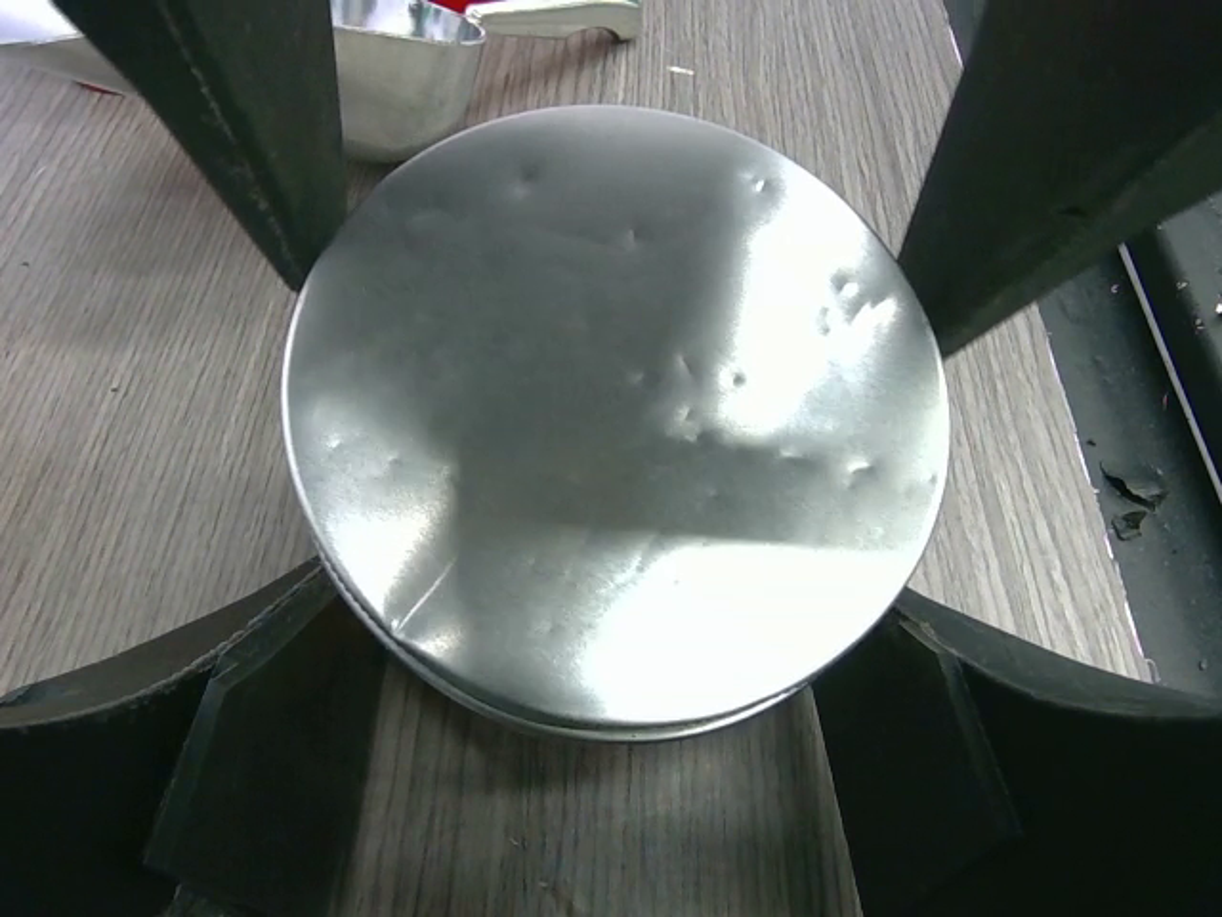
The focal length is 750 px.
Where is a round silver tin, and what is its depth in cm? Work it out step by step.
Position in the image: (611, 421)
Edges: (378, 186), (842, 651)
Apparent size = √((842 - 378)² + (651 - 186)²) = 657 px
Actual size ≈ 8.0 cm
Distance from the camera = focal length · actual size / apparent size = 750 · 8.0 / 657 = 9.1 cm
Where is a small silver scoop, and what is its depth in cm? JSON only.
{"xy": [411, 69], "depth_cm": 17.7}
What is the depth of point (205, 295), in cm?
18.8
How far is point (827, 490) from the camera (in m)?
0.088
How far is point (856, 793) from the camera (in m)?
0.113
